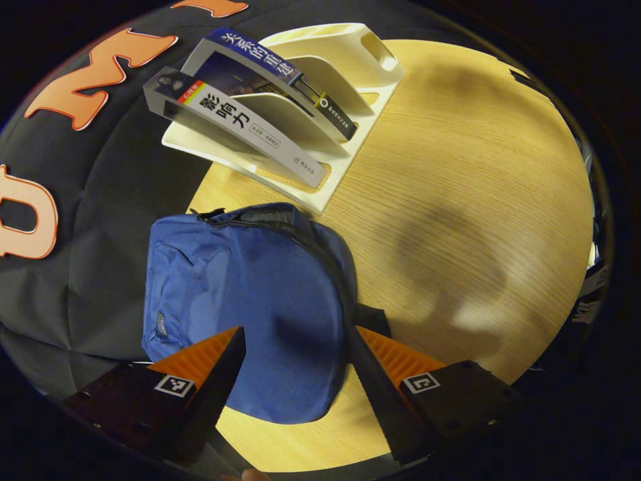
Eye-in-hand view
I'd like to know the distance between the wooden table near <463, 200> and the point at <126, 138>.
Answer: 26.2 inches
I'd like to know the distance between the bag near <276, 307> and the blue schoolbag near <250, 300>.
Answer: 1.5 inches
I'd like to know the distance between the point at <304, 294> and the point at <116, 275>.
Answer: 26.3 inches
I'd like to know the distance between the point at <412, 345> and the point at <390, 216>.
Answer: 5.9 inches
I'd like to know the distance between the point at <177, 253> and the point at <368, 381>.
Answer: 13.5 inches
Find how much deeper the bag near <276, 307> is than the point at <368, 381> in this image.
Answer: 4.2 inches
